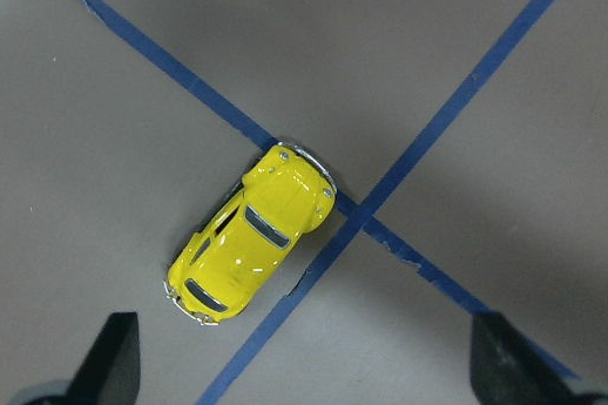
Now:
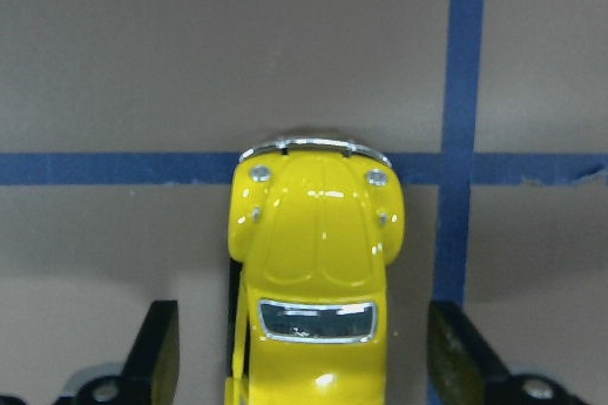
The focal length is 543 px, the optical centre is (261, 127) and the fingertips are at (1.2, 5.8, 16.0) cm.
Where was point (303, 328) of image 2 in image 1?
[259, 227]
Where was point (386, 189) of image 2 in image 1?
[328, 200]
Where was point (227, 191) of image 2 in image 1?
[260, 152]
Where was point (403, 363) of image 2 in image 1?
[283, 270]
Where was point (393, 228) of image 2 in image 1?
[318, 219]
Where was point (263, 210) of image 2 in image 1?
[273, 172]
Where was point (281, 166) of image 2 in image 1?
[293, 159]
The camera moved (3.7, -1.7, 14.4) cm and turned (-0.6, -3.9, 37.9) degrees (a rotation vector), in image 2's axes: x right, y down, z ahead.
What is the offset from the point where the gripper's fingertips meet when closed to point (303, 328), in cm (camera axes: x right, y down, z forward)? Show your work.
Same point in image 1: (259, 227)
Lens distortion: small
Without the rotation = (259, 227) rotated by (0.6, 3.9, -37.9) degrees = (354, 190)
Disparity in y = 190 - 328 = -138 px
Pixels from centre = 190 - 127 = 63 px
Depth = (focal length · move down - pixels from centre · move ahead) / disparity = (543 · (-1.7) - 63 · 14.4) / (-138) = (-923.1 - 907.2) / (-138) = -1830.3 / (-138) = 13.3 cm
Right of the camera = (x - centre x) · depth / focal length = (303 - 261) · 13.3 / 543 = 1.0 cm
Down from the camera = (y - centre y) · depth / focal length = (328 - 127) · 13.3 / 543 = 4.9 cm
From the fingertips = (right, down, depth) - fingertips = (1.0, 4.9, 13.3) - (1.2, 5.8, 16.0) = (-0.2, -0.9, -2.7) cm
Is that point where the fingertips would close? maybe
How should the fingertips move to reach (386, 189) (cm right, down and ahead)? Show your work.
Same point in image 1: (328, 200)
Lens distortion: small
Without the rotation = (328, 200) rotated by (0.6, 3.9, -37.9) degrees = (393, 126)
Disparity in y = 126 - 189 = -63 px
Pixels from centre = 126 - 127 = -1 px
Depth = (focal length · move down - pixels from centre · move ahead) / disparity = (543 · (-1.7) - (-1) · 14.4) / (-63) = (-923.1 - (-14.4)) / (-63) = -908.7 / (-63) = 14.4 cm
Right of the camera = (x - centre x) · depth / focal length = (386 - 261) · 14.4 / 543 = 3.3 cm
Down from the camera = (y - centre y) · depth / focal length = (189 - 127) · 14.4 / 543 = 1.6 cm
From the fingertips = (right, down, depth) - fingertips = (3.3, 1.6, 14.4) - (1.2, 5.8, 16.0) = (2.1, -4.2, -1.6) cm
Is that point where the fingertips would close? no
